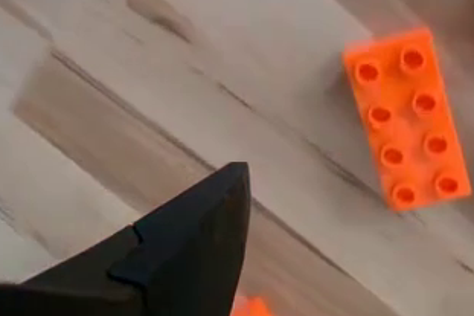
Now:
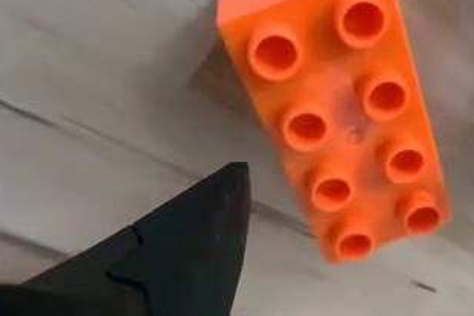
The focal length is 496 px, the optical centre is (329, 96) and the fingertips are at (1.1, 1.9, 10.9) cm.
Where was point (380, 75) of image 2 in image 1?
[421, 89]
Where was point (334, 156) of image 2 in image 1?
[395, 134]
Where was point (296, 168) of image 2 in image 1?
[374, 140]
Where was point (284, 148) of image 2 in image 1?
[368, 126]
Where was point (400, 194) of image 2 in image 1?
[433, 167]
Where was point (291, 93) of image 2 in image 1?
[374, 95]
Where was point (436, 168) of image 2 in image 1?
[458, 156]
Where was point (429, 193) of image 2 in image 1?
[451, 169]
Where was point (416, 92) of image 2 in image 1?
[444, 103]
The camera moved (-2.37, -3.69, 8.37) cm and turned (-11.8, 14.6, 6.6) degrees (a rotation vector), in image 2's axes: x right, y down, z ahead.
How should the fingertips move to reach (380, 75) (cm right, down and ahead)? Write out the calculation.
Match in image 1: (421, 89)
Lens distortion: small
Without the rotation = (421, 89) rotated by (11.8, -14.6, -6.6) degrees = (287, -18)
Parallax in x = 287 - 380 = -93 px
Pixels from centre = 287 - 329 = -42 px
Depth = (focal length * move right - pixels from centre * move ahead) / parallax = (496 * (-2.37) - (-42) * 8.37) / (-93) = (-1175.52 - (-351.54)) / (-93) = -823.98 / (-93) = 8.9 cm
Right of the camera = (x - centre x) * depth / focal length = (380 - 329) * 8.9 / 496 = 0.9 cm
Down from the camera = (y - centre y) * depth / focal length = (75 - 96) * 8.9 / 496 = -0.4 cm
Offset = (right, down, depth) - fingertips = (0.9, -0.4, 8.9) - (1.1, 1.9, 10.9) = (-0.2, -2.3, -2.0) cm
If I closed now, would that point be between the fingertips? no
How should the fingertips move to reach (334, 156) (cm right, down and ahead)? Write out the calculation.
Match in image 1: (395, 134)
Lens distortion: small
Without the rotation = (395, 134) rotated by (11.8, -14.6, -6.6) degrees = (266, 31)
Parallax in y = 31 - 156 = -125 px
Pixels from centre = 31 - 96 = -65 px
Depth = (focal length * move down - pixels from centre * move ahead) / parallax = (496 * (-3.69) - (-65) * 8.37) / (-125) = (-1830.24 - (-544.05)) / (-125) = -1286.19 / (-125) = 10.3 cm
Right of the camera = (x - centre x) * depth / focal length = (334 - 329) * 10.3 / 496 = 0.1 cm
Down from the camera = (y - centre y) * depth / focal length = (156 - 96) * 10.3 / 496 = 1.2 cm
Offset = (right, down, depth) - fingertips = (0.1, 1.2, 10.3) - (1.1, 1.9, 10.9) = (-1.0, -0.7, -0.6) cm
If I closed now, would that point be between the fingertips? yes
